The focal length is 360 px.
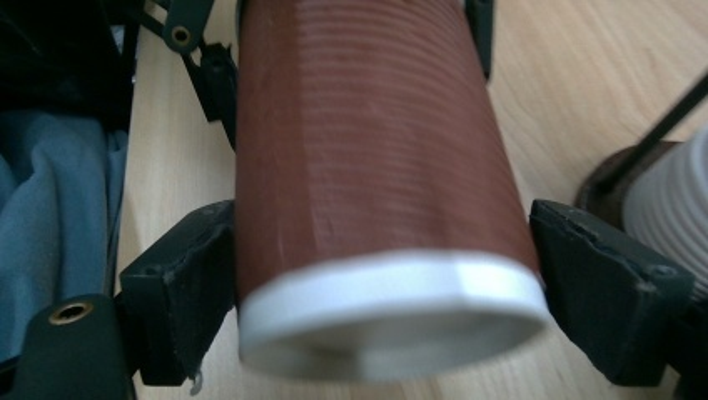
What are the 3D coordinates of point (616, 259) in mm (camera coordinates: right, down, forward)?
(49, 11, 66)

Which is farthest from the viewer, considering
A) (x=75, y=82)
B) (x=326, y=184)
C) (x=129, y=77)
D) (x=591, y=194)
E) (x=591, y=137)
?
(x=129, y=77)

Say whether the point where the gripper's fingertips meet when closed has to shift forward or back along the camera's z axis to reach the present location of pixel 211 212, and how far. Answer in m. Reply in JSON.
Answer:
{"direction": "back", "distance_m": 0.024}

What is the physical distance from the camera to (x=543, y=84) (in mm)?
233

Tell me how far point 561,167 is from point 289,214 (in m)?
0.194

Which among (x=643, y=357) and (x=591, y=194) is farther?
(x=591, y=194)

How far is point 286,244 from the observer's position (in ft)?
0.200

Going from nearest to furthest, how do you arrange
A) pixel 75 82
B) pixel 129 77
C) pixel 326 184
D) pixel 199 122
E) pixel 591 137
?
pixel 326 184 < pixel 591 137 < pixel 199 122 < pixel 75 82 < pixel 129 77

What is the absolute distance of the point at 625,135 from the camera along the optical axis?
8.30 inches

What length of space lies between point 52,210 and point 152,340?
0.163m

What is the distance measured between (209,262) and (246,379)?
119mm

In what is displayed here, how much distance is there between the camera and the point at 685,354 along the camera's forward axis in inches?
2.37

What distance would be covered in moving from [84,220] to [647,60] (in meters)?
0.354

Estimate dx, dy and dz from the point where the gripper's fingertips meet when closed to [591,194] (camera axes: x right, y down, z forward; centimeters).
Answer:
(11.4, -1.2, 7.3)

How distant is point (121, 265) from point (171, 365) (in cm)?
16.2

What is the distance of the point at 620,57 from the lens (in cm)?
23.8

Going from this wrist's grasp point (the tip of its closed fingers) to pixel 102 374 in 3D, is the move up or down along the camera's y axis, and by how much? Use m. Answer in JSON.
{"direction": "down", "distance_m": 0.016}

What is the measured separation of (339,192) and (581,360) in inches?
6.40

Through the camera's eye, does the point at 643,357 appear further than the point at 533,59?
No

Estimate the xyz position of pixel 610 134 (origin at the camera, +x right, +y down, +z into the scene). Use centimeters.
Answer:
(15.3, -4.0, 21.2)

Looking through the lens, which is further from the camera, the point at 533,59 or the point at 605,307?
the point at 533,59

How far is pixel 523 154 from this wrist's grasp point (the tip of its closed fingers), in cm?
13.9

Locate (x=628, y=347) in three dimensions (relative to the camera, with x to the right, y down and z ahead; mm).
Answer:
(50, 27, 65)

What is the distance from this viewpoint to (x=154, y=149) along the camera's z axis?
0.776ft

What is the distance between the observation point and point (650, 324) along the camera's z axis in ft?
0.206

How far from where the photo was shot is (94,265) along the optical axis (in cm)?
18.2

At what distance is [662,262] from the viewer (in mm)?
65
